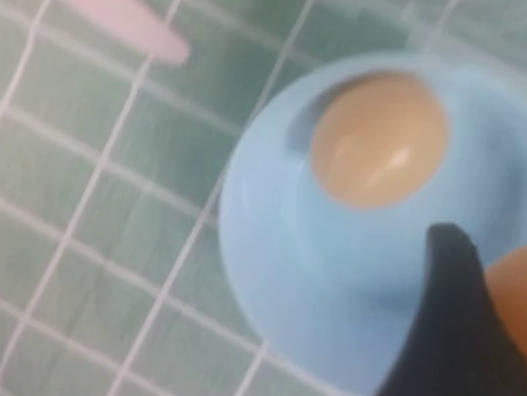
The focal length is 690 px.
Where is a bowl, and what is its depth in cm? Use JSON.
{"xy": [284, 275], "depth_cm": 25.6}
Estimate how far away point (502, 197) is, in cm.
25.7
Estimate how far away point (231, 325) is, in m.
0.285
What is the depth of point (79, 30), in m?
0.283
